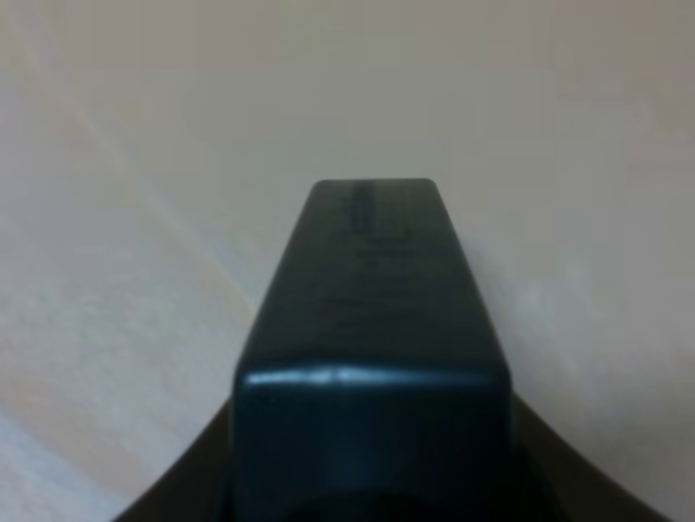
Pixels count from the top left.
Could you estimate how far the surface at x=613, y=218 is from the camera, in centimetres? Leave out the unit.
23.4
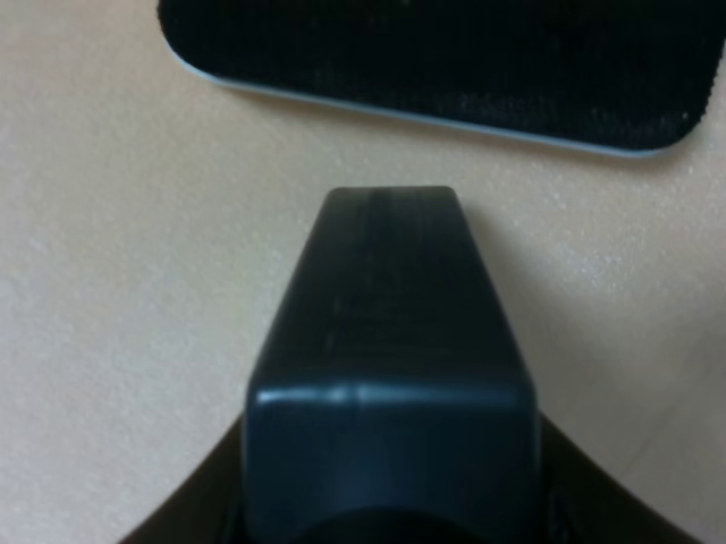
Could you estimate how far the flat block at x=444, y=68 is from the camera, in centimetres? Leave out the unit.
15.7
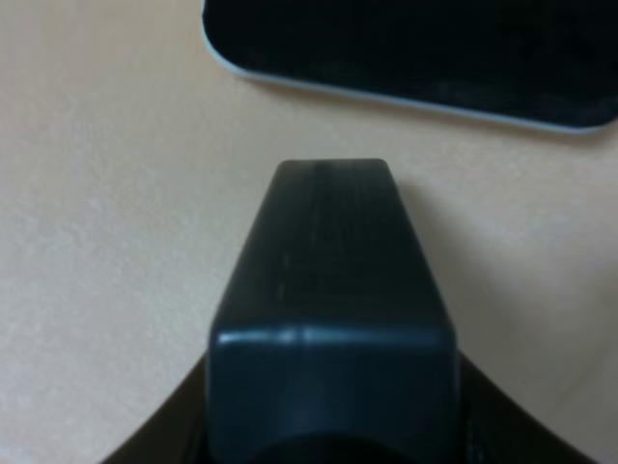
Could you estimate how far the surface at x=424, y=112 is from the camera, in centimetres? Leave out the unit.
20.0
